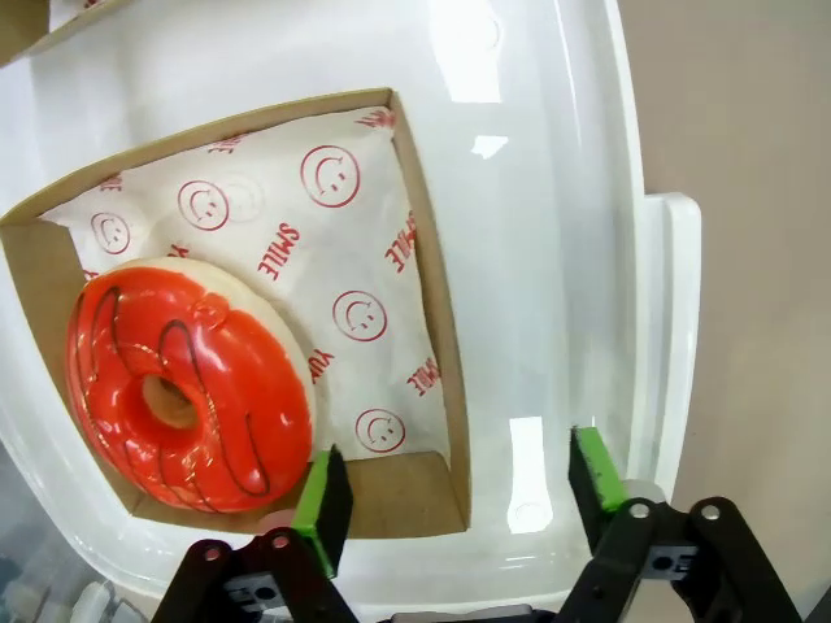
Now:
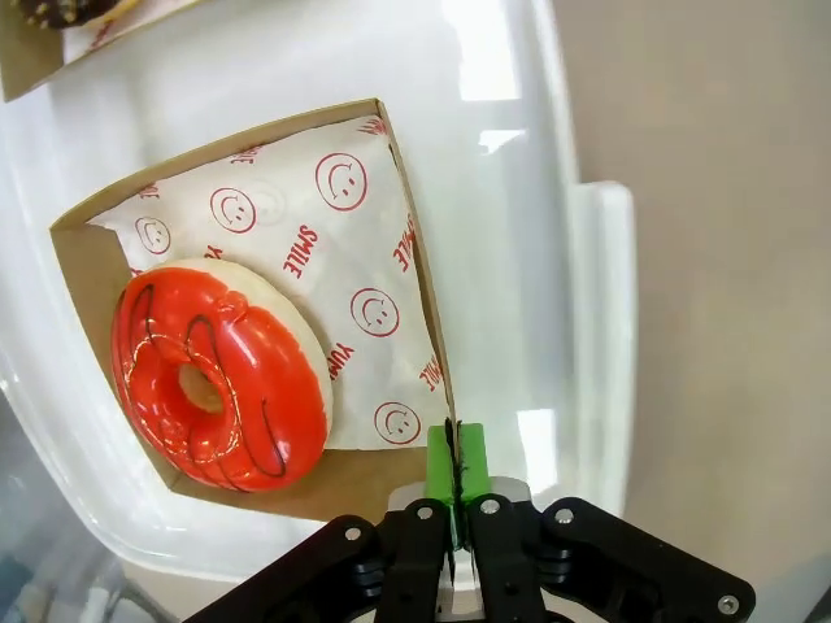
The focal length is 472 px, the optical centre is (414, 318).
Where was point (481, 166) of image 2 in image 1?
[530, 166]
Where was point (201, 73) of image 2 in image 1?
[204, 45]
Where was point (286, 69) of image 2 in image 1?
[305, 42]
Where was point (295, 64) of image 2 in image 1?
[316, 37]
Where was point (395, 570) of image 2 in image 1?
on the gripper
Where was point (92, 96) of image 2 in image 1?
[78, 73]
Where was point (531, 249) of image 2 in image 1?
[582, 263]
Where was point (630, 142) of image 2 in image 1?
[690, 147]
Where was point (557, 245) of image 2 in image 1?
[611, 260]
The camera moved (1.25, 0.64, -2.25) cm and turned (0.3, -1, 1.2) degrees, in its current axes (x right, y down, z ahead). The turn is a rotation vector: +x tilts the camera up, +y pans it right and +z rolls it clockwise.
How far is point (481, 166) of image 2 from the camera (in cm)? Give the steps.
Same point in image 1: (530, 166)
Lens distortion: too large to triangulate
Depth by eye ≈ 14.8 cm
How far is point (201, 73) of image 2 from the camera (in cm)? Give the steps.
Same point in image 1: (204, 45)
Lens distortion: too large to triangulate
Depth by eye ≈ 14.0 cm
